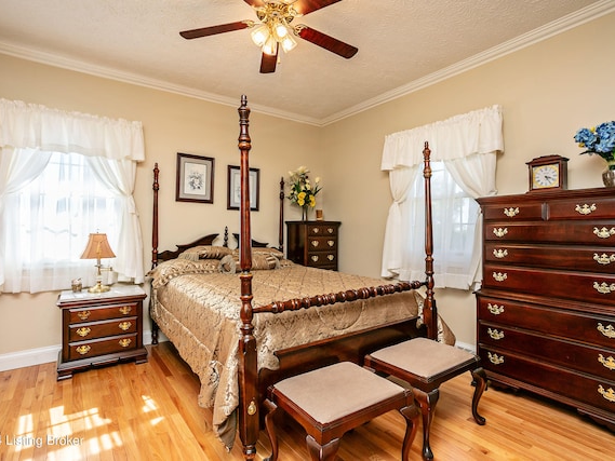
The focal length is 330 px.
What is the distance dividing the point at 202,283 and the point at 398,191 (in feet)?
7.73

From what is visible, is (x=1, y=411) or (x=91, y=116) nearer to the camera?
(x=1, y=411)

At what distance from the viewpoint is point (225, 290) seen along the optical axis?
237 cm

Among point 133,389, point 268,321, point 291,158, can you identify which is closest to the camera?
point 268,321

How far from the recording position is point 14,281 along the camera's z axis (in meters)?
2.92

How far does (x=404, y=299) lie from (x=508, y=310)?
78cm

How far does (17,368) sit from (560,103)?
5107 millimetres

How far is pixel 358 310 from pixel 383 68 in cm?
249

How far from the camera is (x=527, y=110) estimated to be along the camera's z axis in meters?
2.83

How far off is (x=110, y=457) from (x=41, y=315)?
6.48 feet

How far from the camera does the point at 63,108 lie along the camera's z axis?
10.3 ft

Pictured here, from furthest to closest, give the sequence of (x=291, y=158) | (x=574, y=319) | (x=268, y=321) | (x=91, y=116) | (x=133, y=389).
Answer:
(x=291, y=158) → (x=91, y=116) → (x=133, y=389) → (x=574, y=319) → (x=268, y=321)

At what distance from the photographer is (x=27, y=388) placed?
256 centimetres

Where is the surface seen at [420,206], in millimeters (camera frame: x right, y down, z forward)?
(1234, -258, 3604)

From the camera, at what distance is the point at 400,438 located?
78.3 inches

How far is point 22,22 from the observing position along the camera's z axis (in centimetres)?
258

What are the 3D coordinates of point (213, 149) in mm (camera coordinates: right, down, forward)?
(-1142, -984, 4025)

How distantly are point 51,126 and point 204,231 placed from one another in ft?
5.71

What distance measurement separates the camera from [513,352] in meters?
2.45

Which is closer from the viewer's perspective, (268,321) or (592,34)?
(268,321)

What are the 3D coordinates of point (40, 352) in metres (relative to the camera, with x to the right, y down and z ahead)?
(-2.46, 1.13, 3.06)

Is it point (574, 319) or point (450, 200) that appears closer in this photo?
point (574, 319)

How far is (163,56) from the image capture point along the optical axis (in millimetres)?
3104
